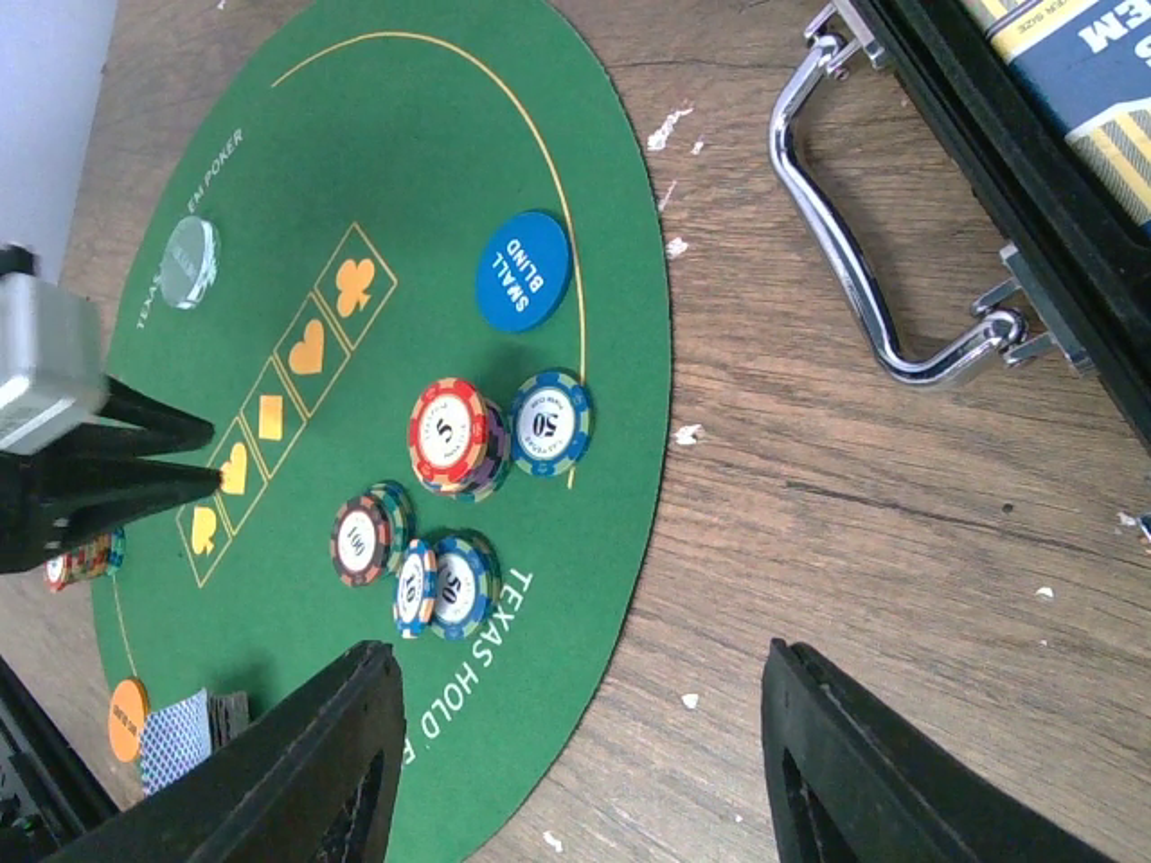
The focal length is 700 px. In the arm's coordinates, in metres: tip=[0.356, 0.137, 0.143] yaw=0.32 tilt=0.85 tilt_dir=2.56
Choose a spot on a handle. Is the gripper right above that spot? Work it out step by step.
Handle: at (1000, 328)
Going straight down, the gripper lands at: (846, 623)
Offset right in the picture: about 0.048 m
Offset up in the picture: about 0.071 m
Picture right, in the arm's axes = (cos(yaw), sin(yaw)) = (cos(0.32), sin(0.32)) = (0.949, 0.315)
Picture up, in the arm's axes = (-sin(yaw), cos(yaw)) = (-0.315, 0.949)
Move = offset right * picture right + offset up * picture up = 0.048 * (0.949, 0.315) + 0.071 * (-0.315, 0.949) = (0.023, 0.082) m
Target = tip + move = (0.356, 0.137) + (0.023, 0.082) = (0.379, 0.219) m
Distance to move = sqrt(0.023^2 + 0.082^2) = 0.085 m
Lined up (within 0.02 m)? 0.085 >= 0.02, so no
